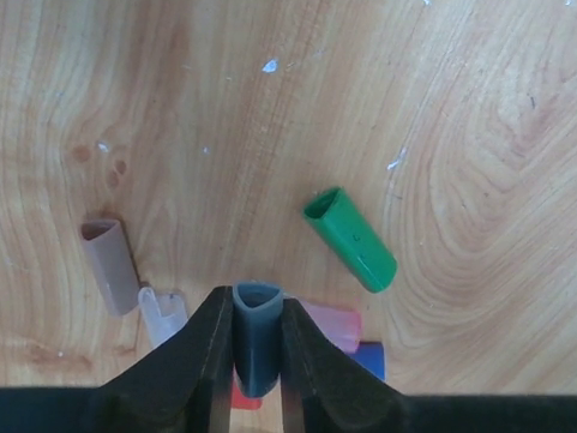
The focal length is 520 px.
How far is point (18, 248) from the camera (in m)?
0.166
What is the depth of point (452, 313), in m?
0.159
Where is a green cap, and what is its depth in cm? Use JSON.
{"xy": [332, 215], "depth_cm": 13.3}
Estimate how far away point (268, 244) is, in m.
0.153
